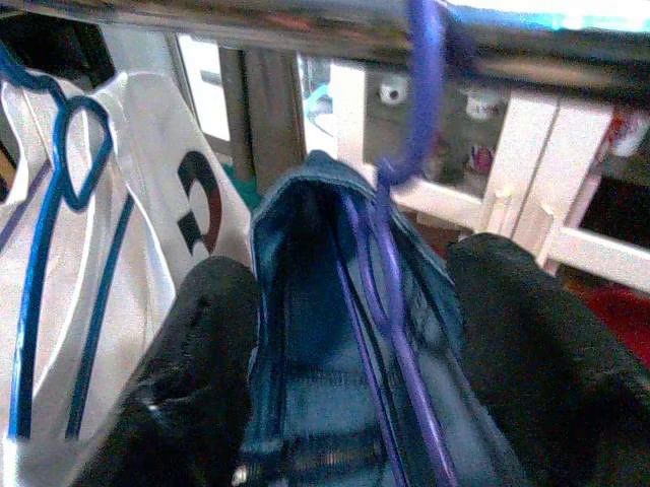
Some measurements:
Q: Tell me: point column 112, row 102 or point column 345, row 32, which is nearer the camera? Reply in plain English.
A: Checking point column 112, row 102 against point column 345, row 32, the one with less depth is point column 345, row 32.
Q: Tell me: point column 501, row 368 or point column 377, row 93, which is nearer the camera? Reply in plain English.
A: Checking point column 501, row 368 against point column 377, row 93, the one with less depth is point column 501, row 368.
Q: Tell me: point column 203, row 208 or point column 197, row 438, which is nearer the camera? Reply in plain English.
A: Checking point column 203, row 208 against point column 197, row 438, the one with less depth is point column 197, row 438.
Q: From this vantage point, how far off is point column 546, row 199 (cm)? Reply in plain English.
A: Seen from the camera, point column 546, row 199 lies at a depth of 60.3 cm.
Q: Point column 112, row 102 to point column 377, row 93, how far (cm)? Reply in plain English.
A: The estimated distance from point column 377, row 93 to point column 112, row 102 is 56.1 cm.
